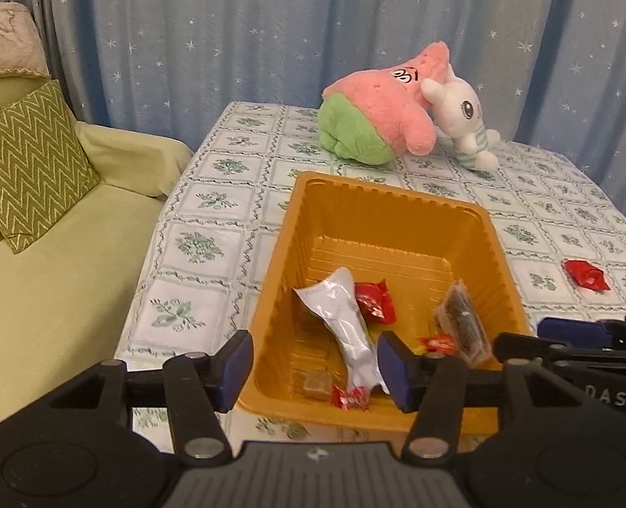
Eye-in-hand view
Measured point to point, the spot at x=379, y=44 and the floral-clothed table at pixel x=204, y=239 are 64.3cm apart.
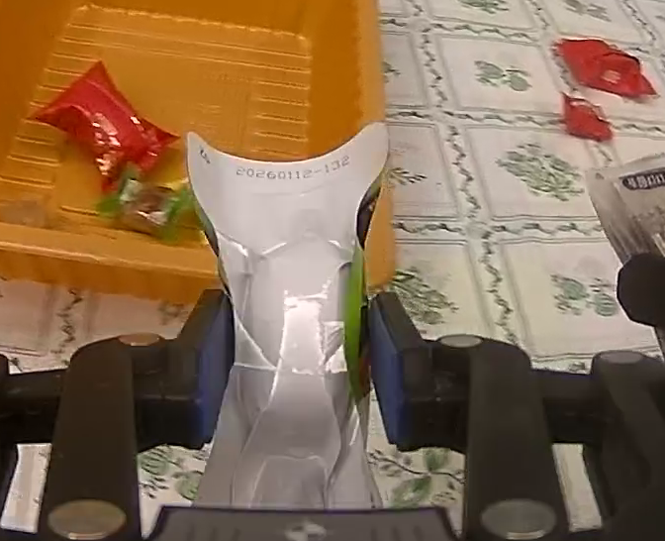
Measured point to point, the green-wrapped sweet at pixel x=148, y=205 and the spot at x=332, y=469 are 23.1cm apart.
